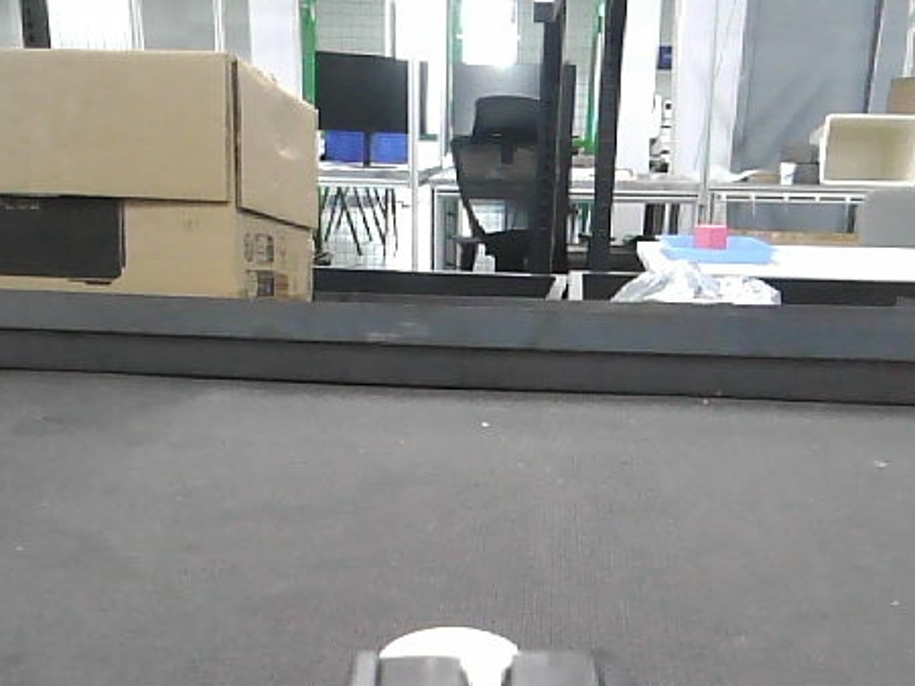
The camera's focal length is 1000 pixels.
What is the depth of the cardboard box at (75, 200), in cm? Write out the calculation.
Actual size ≈ 21.4 cm
Endpoints: (74, 289), (78, 52)
Size in the image = √((78 - 74)² + (289 - 52)²) = 237 px
Distance from the camera = focal length · actual size / size in the image = 1000 · 21.4 / 237 = 90.3 cm
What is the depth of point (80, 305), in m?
0.930
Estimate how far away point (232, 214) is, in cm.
92.2
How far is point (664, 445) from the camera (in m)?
0.771
